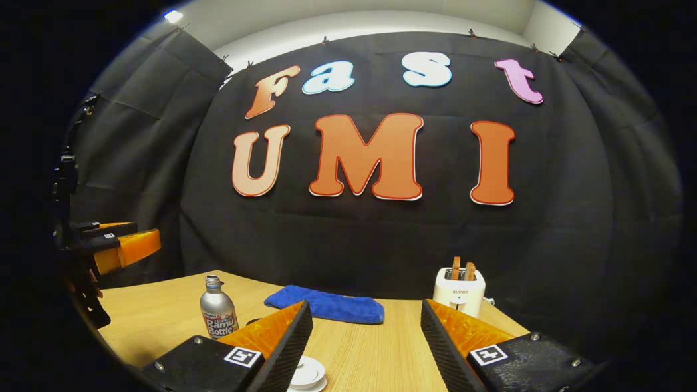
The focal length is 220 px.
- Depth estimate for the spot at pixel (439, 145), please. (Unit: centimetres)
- 59.7 cm
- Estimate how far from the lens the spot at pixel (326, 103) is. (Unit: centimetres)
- 77.1 cm
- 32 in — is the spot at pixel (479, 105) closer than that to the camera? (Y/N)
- Y
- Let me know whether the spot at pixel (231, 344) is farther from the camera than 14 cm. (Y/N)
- N
